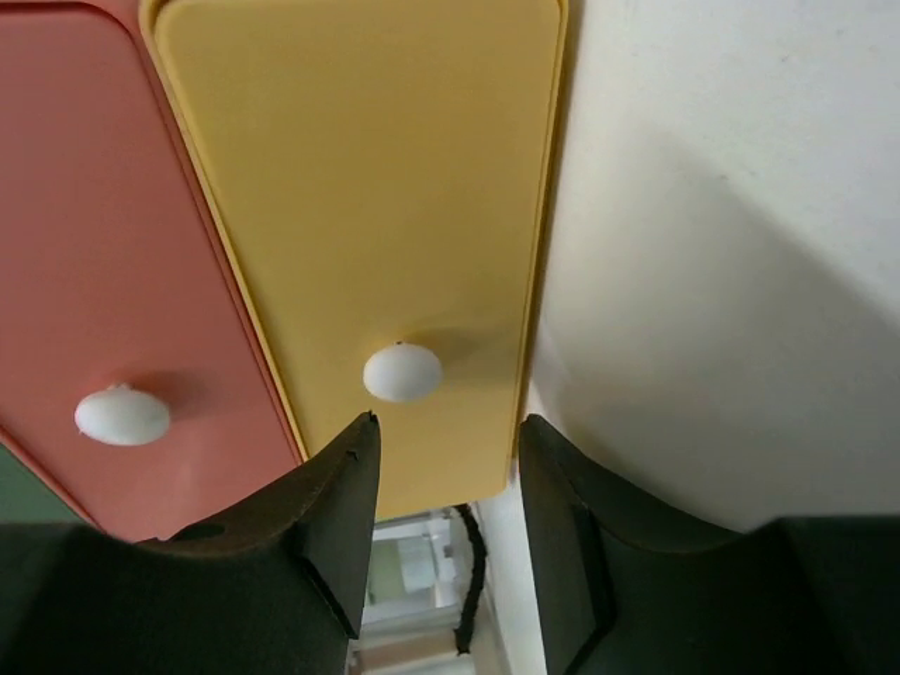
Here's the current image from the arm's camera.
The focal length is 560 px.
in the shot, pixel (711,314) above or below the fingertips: above
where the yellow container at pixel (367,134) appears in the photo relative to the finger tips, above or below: above
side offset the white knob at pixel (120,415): left by 0.08 metres
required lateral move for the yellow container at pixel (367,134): left
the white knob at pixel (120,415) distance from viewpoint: 0.14 metres
